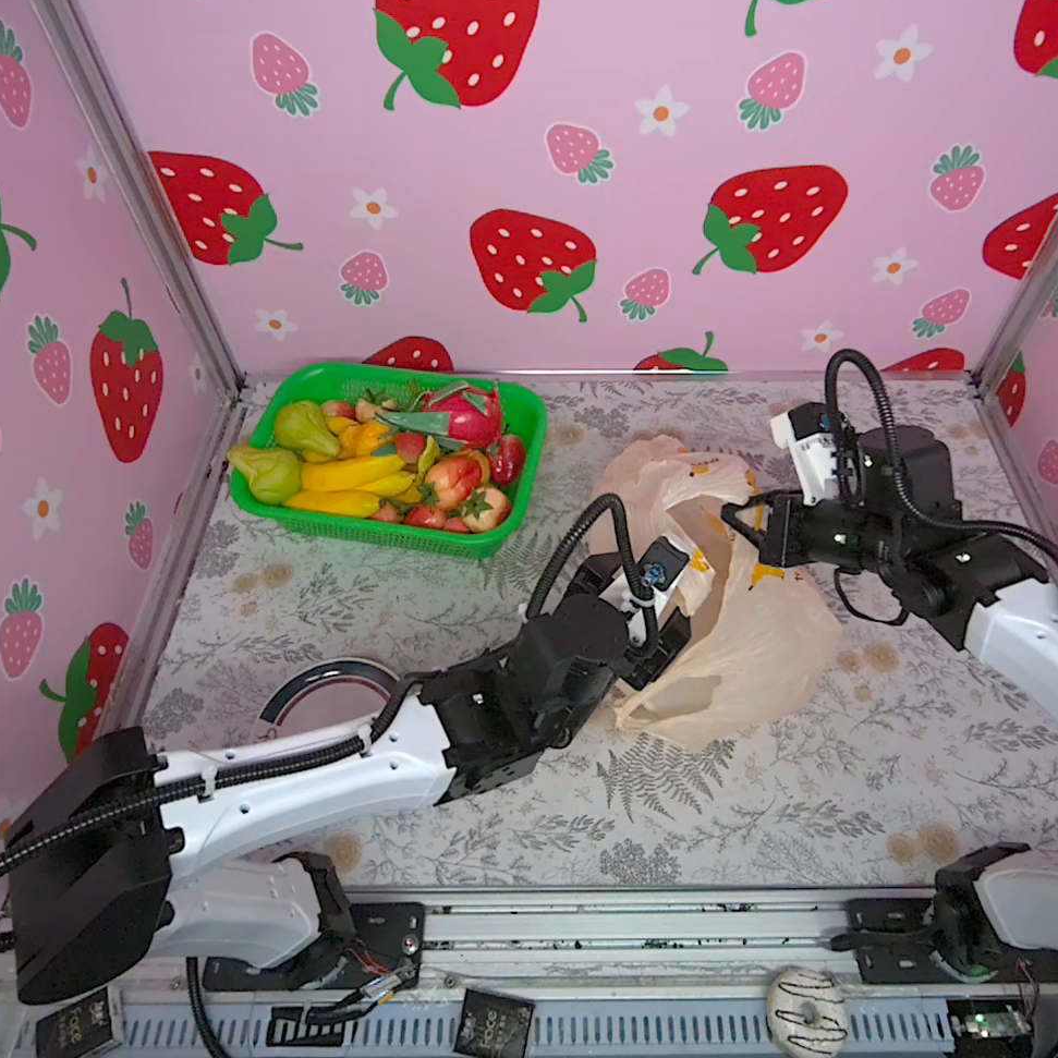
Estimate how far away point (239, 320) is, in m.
1.182
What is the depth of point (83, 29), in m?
0.854
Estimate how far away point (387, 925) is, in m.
0.762
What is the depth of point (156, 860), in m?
0.410
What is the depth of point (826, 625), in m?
0.832
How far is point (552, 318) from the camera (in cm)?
118.7
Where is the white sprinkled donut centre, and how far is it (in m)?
(805, 1006), 0.706 m
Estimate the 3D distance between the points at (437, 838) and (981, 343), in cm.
104.2
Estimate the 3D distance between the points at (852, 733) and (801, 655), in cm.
14.8
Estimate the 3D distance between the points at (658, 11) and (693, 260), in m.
0.341
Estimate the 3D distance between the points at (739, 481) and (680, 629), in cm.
16.7
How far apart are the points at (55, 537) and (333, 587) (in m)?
0.307
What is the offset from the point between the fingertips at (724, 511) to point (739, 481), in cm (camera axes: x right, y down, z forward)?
0.7, -3.2, -3.8
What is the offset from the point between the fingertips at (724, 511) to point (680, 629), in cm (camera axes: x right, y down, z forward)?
-6.2, 9.0, -12.9
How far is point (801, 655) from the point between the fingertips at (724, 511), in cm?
17.2
